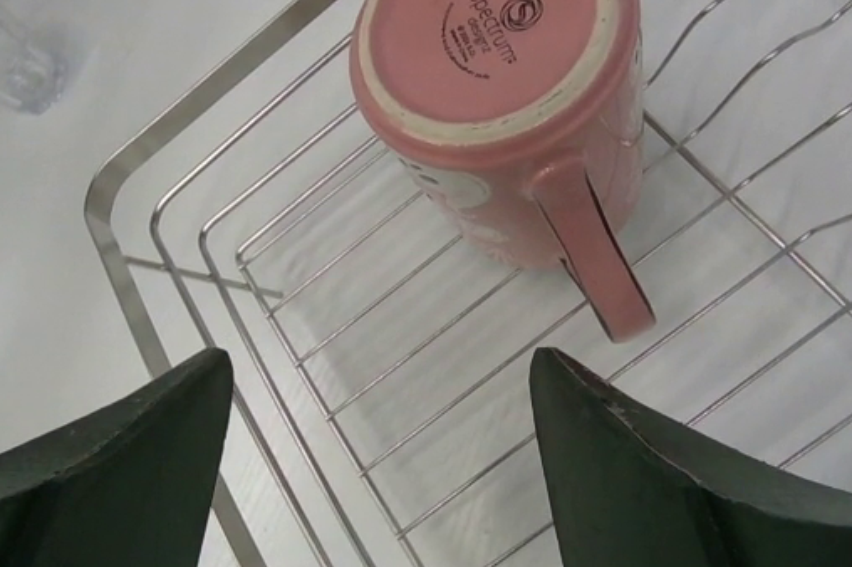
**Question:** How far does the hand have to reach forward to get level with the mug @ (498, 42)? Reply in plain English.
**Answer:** In the pointing direction, the distance still to close between the jaws and the mug @ (498, 42) is 9.0 centimetres.

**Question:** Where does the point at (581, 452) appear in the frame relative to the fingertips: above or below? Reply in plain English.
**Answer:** In the frame, the point at (581, 452) is below the fingertips.

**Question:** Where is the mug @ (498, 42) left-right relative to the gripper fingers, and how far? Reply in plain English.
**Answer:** The TCP must translate sideways to align with the mug @ (498, 42), by 3.3 centimetres right.

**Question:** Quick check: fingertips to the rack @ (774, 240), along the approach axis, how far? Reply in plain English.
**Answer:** The approach-axis offset between the TCP and the rack @ (774, 240) is 10.8 centimetres.

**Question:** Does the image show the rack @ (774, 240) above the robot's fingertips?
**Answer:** Yes.

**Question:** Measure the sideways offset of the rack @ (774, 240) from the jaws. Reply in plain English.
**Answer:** The left/right displacement of the rack @ (774, 240) relative to the tool tip is 16.6 centimetres right.

